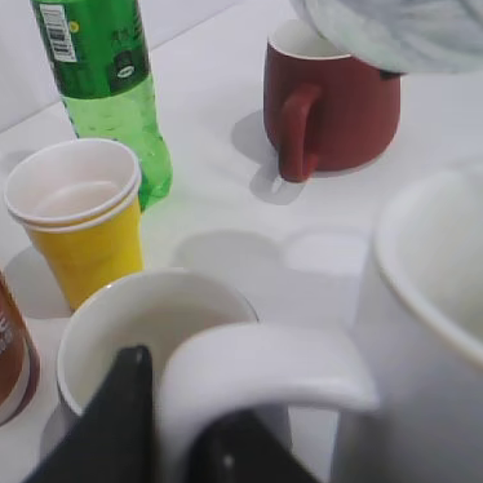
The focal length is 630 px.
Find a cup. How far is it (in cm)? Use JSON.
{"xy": [331, 110], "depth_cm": 40.1}
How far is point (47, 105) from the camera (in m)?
0.585
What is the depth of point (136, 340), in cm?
27.6
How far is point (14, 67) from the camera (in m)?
0.550
